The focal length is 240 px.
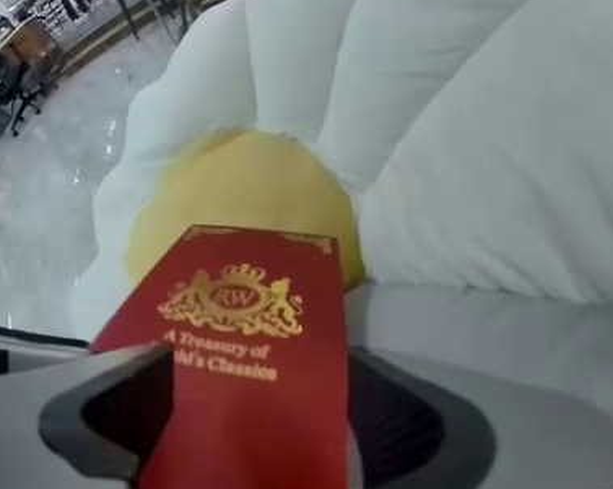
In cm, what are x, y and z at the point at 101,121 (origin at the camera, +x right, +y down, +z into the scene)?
(-101.6, -62.6, 88.3)

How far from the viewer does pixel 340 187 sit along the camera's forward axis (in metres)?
0.328

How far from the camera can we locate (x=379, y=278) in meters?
0.268

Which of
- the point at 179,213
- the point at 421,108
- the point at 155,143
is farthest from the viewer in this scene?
the point at 155,143

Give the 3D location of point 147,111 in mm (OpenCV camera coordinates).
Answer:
(-312, -269, 384)

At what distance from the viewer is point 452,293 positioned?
0.572 feet

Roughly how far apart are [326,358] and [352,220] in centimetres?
20.8

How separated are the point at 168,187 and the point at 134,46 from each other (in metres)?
1.896

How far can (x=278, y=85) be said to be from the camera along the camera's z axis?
346mm

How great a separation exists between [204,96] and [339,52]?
0.242 metres

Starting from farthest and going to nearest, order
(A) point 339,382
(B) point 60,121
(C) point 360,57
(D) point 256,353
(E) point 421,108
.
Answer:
(B) point 60,121 > (C) point 360,57 > (E) point 421,108 > (D) point 256,353 > (A) point 339,382

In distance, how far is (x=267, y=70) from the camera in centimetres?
34.3

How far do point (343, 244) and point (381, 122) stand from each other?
5.71 inches

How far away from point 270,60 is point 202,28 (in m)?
0.182

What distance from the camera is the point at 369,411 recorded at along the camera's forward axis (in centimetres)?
7.4

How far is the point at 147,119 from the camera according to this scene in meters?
0.383

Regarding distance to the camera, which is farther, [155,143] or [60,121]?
[60,121]

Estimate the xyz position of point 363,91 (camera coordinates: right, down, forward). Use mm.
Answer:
(72, -176, 260)

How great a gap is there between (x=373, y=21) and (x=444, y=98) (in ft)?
0.460

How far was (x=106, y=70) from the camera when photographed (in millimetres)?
1147

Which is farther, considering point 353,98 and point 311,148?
point 311,148

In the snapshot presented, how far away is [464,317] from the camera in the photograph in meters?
0.151
